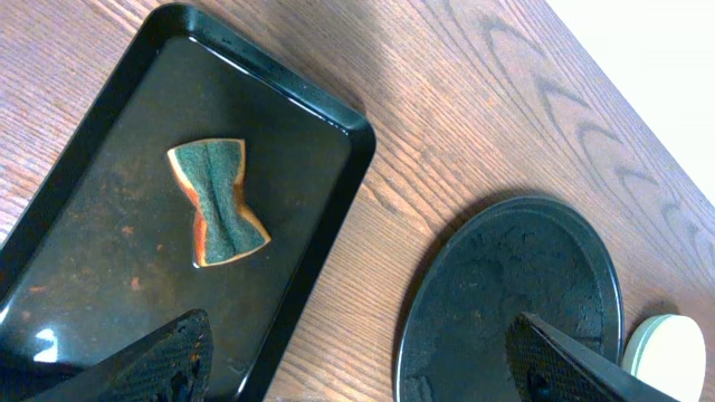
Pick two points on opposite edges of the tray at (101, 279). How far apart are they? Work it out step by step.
Actual size ≈ 19.0 cm
Edge pixels: (57, 162), (315, 279)
Size in pixels = √((315 − 57)² + (279 − 162)²) = 283 px
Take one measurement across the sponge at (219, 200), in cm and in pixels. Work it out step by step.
Actual size ≈ 9.0 cm
Edge pixels: (204, 140), (235, 259)
Size in pixels = √((235 − 204)² + (259 − 140)²) = 123 px
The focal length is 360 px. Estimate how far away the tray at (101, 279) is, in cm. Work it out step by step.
Depth = focal length × actual size ÷ size in pixels = 360 × 19.0 ÷ 283 = 24.2 cm
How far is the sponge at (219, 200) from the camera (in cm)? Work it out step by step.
Depth = focal length × actual size ÷ size in pixels = 360 × 9.0 ÷ 123 = 26.3 cm
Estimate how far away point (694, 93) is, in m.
0.476
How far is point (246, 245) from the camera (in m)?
0.272
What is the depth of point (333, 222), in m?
0.308
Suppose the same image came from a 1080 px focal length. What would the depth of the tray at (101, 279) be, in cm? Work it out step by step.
Depth = focal length × actual size ÷ size in pixels = 1080 × 19.0 ÷ 283 = 72.5 cm
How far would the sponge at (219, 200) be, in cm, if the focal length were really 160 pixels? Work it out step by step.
Depth = focal length × actual size ÷ size in pixels = 160 × 9.0 ÷ 123 = 11.7 cm
